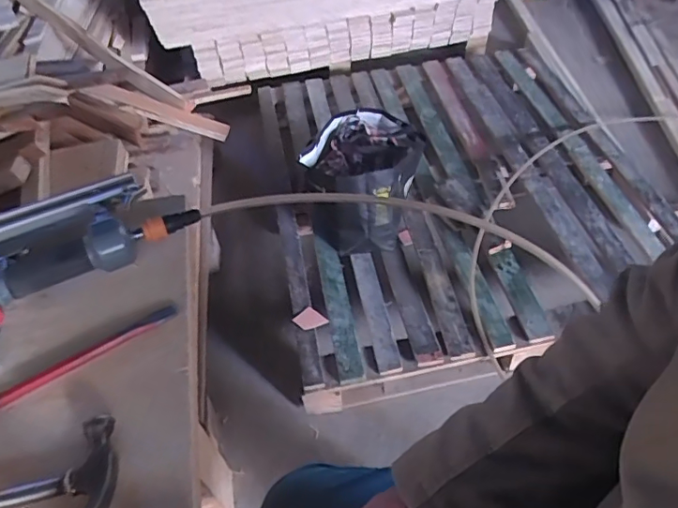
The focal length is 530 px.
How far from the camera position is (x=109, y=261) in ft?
1.880

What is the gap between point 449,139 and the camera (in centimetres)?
149.5

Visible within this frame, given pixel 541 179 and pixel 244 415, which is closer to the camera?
pixel 244 415

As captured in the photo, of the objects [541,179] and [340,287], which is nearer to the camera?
[340,287]

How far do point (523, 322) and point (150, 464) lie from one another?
0.854 metres

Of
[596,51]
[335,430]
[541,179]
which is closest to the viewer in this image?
[335,430]

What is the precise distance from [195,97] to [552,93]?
1.074 m

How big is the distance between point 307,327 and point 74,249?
0.618 meters

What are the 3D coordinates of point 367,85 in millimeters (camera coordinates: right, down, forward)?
(87, -520, 1635)

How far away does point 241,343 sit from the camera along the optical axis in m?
1.242

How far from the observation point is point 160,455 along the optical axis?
47.0cm

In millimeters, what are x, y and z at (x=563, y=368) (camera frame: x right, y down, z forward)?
(176, 90, 413)

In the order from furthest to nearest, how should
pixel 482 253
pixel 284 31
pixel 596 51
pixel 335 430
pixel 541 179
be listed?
pixel 596 51
pixel 284 31
pixel 541 179
pixel 482 253
pixel 335 430

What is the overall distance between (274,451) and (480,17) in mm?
1616

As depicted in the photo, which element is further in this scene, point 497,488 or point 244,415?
point 244,415

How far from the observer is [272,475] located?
106.8 cm

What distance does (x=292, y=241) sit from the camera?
127.5 cm

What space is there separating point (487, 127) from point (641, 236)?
521 mm

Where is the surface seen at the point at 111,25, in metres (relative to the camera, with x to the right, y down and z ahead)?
(-0.754, -0.756, 1.770)

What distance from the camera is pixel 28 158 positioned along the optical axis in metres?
1.067

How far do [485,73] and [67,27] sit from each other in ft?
4.056

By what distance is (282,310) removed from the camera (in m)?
1.279

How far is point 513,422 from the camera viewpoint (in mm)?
413
